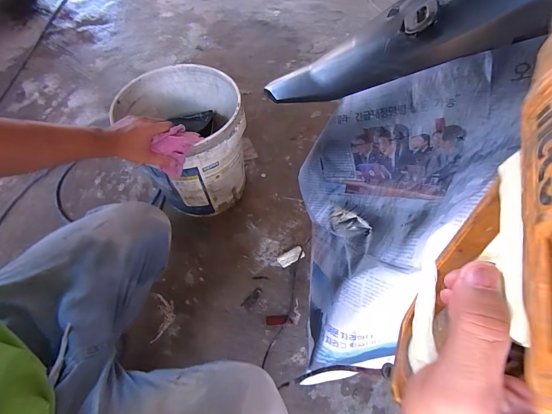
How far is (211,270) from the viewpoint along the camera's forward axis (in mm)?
843

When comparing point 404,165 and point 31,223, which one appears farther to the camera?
point 31,223

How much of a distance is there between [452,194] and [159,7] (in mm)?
1992

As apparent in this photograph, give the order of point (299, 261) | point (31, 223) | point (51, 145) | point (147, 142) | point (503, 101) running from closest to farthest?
1. point (503, 101)
2. point (51, 145)
3. point (147, 142)
4. point (299, 261)
5. point (31, 223)

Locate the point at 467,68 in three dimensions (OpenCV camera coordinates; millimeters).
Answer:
(230, -166, 357)

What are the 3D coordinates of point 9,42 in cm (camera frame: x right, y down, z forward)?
(-140.0, -86.3, 155.9)

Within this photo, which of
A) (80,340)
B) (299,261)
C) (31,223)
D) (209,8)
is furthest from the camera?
(209,8)

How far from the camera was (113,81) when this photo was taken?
138.0cm

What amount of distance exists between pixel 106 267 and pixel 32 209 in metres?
0.706

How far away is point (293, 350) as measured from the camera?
0.735 metres

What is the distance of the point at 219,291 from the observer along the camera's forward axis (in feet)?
2.660

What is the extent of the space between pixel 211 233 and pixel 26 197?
0.654 meters

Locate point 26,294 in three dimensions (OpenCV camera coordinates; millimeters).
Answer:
(-383, 134, 456)

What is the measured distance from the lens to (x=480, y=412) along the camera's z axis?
11.5cm

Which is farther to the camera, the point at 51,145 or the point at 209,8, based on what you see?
the point at 209,8

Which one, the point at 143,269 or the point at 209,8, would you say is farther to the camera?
the point at 209,8

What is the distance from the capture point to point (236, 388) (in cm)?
34.4

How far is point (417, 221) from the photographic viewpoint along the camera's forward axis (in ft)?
1.259

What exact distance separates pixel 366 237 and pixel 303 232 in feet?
1.506

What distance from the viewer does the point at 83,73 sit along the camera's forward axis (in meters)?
1.413

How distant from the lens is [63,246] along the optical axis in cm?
50.3

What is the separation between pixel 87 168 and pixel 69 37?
1.042 metres

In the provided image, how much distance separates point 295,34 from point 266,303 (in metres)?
1.372
